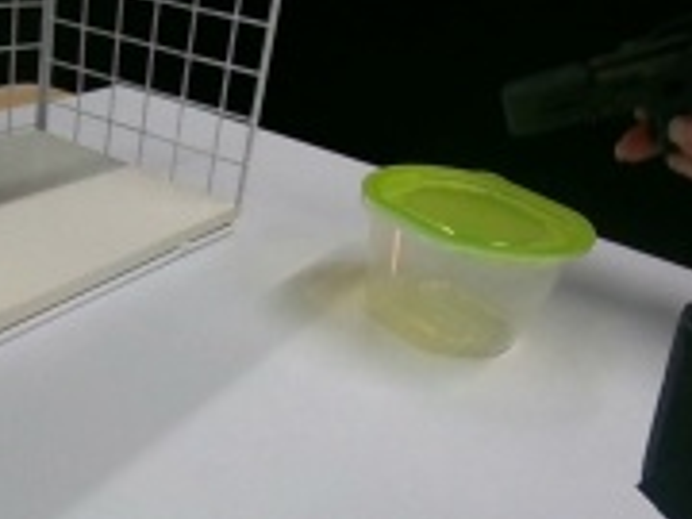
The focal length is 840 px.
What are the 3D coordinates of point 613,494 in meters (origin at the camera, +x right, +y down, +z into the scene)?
(0.097, 0.088, 0.337)

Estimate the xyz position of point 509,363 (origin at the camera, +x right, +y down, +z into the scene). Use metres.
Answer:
(0.074, 0.049, 0.414)

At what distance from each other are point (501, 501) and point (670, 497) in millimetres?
231

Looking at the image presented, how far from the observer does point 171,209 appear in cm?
45.4

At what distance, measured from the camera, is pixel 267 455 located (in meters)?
0.301

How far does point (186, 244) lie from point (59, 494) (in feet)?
0.677

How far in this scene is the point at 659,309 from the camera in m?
0.524

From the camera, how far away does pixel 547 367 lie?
16.59 inches

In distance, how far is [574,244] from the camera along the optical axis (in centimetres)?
38.9

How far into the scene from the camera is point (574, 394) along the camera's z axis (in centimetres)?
40.1

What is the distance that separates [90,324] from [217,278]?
0.086 metres

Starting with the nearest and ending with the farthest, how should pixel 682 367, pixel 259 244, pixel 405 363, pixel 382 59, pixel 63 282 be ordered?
pixel 682 367 → pixel 63 282 → pixel 405 363 → pixel 259 244 → pixel 382 59

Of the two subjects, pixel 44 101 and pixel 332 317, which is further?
pixel 44 101

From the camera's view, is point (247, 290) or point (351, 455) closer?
point (351, 455)

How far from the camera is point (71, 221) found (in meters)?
0.410

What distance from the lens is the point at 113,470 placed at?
0.269 m

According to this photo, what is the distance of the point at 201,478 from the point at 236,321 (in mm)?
118

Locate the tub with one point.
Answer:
(470, 247)
